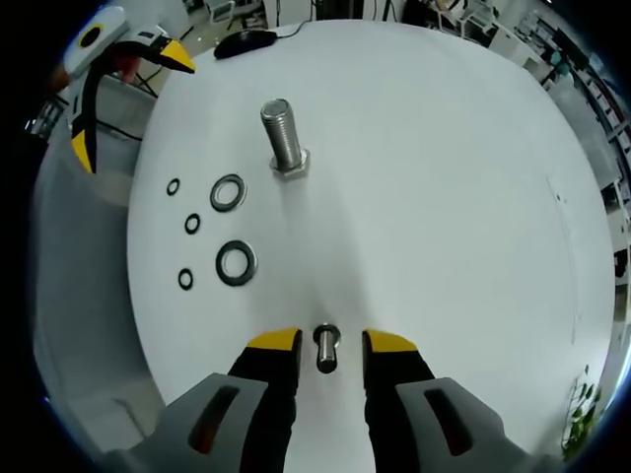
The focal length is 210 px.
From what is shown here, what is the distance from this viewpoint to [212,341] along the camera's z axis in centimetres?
14.0

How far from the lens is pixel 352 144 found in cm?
17.1

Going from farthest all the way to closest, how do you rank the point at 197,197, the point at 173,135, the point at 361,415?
the point at 173,135
the point at 197,197
the point at 361,415

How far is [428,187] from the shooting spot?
0.529ft

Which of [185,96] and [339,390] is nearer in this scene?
[339,390]

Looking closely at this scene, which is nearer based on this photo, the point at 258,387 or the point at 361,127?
the point at 258,387

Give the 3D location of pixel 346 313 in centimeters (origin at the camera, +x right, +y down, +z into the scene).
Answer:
(1.7, 5.2, 14.3)

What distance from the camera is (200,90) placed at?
0.669 ft

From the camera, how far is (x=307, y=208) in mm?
160

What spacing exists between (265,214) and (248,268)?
0.044 m

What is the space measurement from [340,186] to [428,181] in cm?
7.9

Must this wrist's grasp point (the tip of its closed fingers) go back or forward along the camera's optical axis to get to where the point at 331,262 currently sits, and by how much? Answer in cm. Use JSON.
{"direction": "forward", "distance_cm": 2.5}

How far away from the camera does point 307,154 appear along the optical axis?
16.1cm

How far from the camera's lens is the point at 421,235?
0.153 m

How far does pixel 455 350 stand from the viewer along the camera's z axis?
0.434ft

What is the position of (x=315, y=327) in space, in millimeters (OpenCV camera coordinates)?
(-5, 62, 142)

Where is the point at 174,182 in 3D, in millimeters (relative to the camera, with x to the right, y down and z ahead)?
(-155, -61, 171)

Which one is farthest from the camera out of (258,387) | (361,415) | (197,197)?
(197,197)

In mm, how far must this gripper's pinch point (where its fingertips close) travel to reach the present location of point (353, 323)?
24

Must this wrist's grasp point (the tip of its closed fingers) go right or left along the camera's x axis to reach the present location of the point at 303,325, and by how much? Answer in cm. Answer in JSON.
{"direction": "left", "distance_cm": 1.8}

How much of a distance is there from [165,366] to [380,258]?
0.228 meters

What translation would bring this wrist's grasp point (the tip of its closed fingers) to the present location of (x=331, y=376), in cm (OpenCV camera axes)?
(0.2, 4.0, 0.8)

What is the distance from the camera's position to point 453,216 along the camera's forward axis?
15.6cm

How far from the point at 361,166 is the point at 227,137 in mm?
137

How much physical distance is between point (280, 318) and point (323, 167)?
0.409 ft

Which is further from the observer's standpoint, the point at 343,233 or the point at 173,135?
the point at 173,135
